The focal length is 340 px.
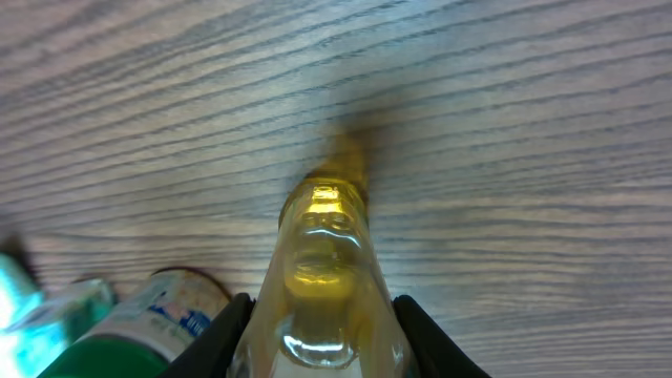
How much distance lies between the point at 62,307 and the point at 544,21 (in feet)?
0.941

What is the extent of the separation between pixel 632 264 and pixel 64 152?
0.319m

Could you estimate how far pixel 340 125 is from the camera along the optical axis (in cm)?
17.3

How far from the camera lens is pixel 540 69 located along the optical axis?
155mm

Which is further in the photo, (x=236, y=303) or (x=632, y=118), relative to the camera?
(x=632, y=118)

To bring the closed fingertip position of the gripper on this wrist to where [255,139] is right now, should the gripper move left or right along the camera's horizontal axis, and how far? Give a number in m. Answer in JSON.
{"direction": "left", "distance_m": 0.041}

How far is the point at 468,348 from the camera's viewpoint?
204 millimetres

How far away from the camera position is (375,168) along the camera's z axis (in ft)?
0.582

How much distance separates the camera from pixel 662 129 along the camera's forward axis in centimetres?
15.7

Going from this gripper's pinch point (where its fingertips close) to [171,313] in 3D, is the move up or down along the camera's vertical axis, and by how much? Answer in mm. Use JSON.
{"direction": "down", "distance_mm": 29}

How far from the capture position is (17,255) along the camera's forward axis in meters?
0.221

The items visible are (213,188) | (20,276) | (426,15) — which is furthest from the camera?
(20,276)

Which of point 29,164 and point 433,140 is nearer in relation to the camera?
point 433,140

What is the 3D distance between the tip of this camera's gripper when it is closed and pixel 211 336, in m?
0.035

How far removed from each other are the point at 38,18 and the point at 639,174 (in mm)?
311

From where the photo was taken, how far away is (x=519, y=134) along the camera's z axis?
0.539 ft

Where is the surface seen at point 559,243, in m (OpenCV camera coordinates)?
(0.120, 0.029, 0.178)

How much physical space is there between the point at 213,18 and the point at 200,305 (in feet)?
0.490

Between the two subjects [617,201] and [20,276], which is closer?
[617,201]

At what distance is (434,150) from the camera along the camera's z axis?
0.171 m

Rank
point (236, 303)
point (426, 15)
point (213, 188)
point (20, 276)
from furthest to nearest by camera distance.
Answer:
point (20, 276) → point (213, 188) → point (426, 15) → point (236, 303)

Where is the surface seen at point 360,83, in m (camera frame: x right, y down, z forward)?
(0.013, -0.051, 0.165)

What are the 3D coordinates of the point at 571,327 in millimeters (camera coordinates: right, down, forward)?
(136, 80, 192)

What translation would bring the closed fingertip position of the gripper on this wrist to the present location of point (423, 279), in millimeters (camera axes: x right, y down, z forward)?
(52, 18, 99)

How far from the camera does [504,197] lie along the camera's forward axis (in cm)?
17.4

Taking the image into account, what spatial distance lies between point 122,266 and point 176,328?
77 mm

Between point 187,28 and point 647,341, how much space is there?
299 mm
